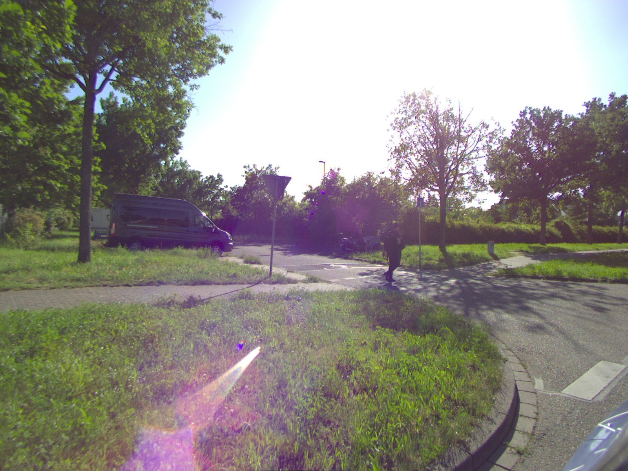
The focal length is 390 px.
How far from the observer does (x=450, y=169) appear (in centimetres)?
2177

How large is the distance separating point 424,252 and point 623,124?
12.0 metres

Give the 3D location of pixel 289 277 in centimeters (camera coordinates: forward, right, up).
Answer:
(1090, -68, -113)

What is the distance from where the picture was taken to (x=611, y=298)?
30.2ft

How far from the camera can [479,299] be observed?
887 centimetres

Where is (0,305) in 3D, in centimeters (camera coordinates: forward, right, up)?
(546, -453, -98)

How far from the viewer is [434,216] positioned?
35831 mm

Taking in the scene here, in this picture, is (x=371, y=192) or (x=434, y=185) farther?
(x=371, y=192)

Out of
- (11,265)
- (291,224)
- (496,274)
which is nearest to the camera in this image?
(11,265)

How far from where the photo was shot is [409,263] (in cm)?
1766

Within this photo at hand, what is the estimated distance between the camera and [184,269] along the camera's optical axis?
32.7 feet

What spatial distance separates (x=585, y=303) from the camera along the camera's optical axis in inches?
335

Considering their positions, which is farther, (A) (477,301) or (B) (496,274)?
(B) (496,274)

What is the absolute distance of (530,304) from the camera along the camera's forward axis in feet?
27.3

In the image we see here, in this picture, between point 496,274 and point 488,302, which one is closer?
point 488,302

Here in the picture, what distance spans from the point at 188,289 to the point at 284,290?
2.03 metres

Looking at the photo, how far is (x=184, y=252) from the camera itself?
51.9 ft

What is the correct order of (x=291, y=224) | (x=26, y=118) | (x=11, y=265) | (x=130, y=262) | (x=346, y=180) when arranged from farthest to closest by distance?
(x=291, y=224)
(x=346, y=180)
(x=130, y=262)
(x=11, y=265)
(x=26, y=118)

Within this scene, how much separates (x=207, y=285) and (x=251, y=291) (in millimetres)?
1215

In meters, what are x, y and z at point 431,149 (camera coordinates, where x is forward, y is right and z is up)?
(23.96, 7.13, 5.04)

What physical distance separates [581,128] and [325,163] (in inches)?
764

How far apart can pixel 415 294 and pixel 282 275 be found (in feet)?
12.0

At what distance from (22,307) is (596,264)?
1798cm
